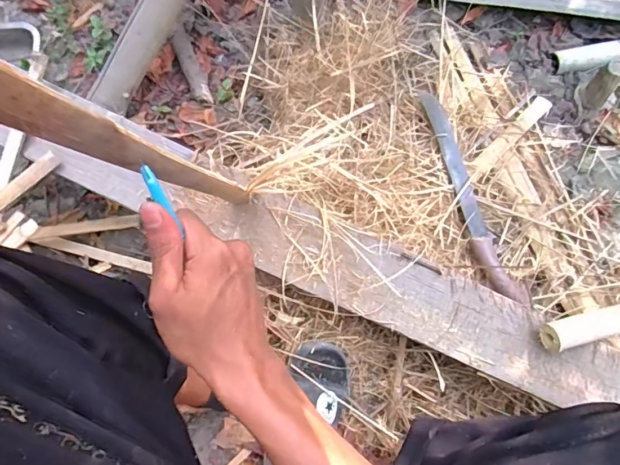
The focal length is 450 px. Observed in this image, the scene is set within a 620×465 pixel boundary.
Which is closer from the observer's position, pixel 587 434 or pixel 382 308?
pixel 587 434

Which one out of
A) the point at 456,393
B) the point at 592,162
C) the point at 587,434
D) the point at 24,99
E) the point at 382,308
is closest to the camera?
the point at 24,99

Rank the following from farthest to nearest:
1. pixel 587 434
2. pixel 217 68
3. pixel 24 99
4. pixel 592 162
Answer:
pixel 217 68
pixel 592 162
pixel 587 434
pixel 24 99

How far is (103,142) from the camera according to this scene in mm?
271

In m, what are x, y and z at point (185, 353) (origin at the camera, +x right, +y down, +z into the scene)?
(-0.077, 0.076, 0.285)

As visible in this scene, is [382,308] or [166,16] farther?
[166,16]

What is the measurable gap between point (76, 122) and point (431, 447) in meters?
0.53

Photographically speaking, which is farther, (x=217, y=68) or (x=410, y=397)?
(x=217, y=68)

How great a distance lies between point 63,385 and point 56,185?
0.63 metres

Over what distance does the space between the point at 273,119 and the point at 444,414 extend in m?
0.58

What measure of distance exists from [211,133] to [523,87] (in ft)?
1.98

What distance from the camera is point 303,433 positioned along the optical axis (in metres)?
0.28

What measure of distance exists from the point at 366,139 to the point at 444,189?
0.16 m

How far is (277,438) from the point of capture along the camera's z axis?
0.28 metres

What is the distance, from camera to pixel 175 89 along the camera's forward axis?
2.956ft

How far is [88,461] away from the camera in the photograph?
34.3 centimetres

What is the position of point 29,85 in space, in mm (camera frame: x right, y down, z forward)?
(-121, -63, 201)

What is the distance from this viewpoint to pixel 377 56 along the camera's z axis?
0.76 metres

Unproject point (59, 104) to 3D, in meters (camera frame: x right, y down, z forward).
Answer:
(-0.119, -0.061, 0.221)

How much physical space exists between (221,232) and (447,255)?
1.189 feet

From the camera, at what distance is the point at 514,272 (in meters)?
0.73

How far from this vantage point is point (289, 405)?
0.956 feet

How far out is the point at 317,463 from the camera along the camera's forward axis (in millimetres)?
279
